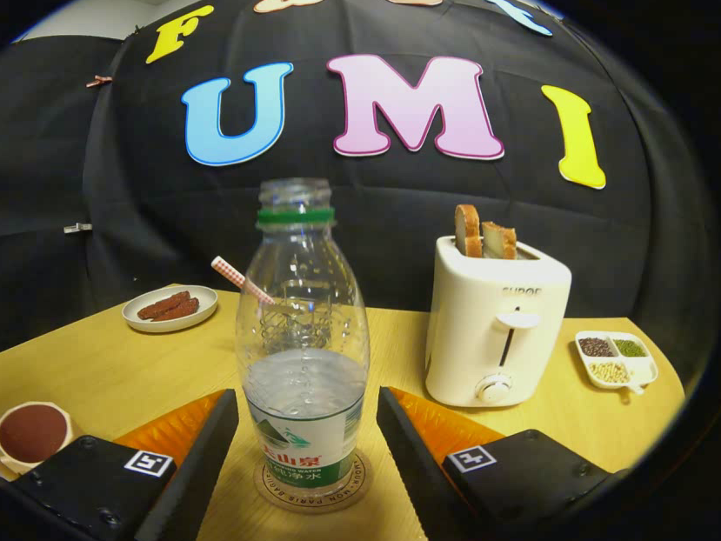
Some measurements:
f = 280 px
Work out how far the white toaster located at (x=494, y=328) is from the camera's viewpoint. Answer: About 20.6 cm
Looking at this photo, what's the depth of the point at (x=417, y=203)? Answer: About 51.6 cm
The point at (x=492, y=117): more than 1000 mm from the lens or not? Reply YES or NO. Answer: NO
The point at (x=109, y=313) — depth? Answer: About 43.2 cm
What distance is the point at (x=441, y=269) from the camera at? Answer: About 25.5 cm
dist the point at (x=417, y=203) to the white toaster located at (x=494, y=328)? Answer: About 36.6 cm
